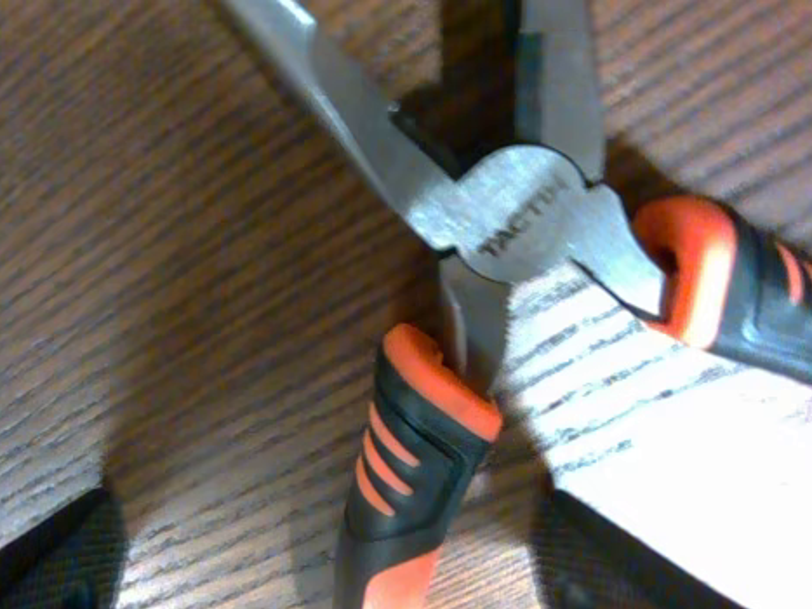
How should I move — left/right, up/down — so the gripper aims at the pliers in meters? right: 0.046 metres, up: 0.046 metres
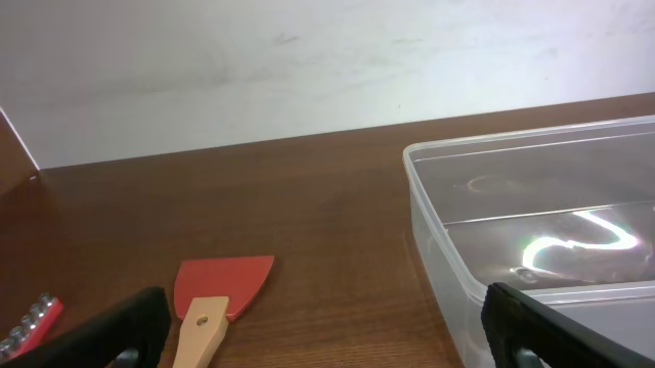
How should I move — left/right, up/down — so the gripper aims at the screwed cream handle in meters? left: 0.101 metres, down: 0.151 metres
